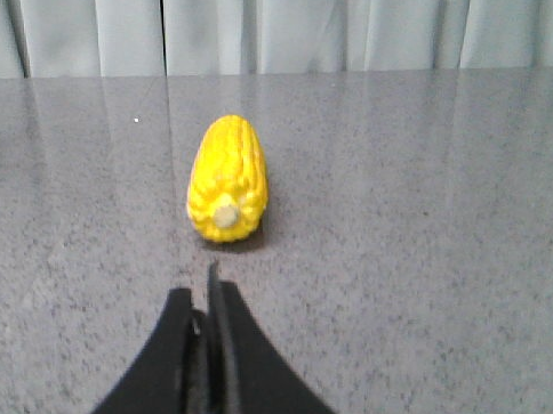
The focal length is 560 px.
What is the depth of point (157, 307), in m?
0.292
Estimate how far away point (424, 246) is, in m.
0.336
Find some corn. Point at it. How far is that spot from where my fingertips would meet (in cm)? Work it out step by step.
Where the fingertips would meet: pixel (208, 328), depth ≈ 11.7 cm
Corn: pixel (229, 188), depth ≈ 32.5 cm
Forward = object depth - fingertip depth = 32.5 - 11.7 = 20.8 cm
Right of the fingertips ≈ 1.7 cm
Down from the fingertips ≈ -2.4 cm
Distance = √(forward² + right² + down²) = √(20.8² + 1.7² + (-2.4)²) = 21.0 cm
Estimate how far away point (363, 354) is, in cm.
25.4
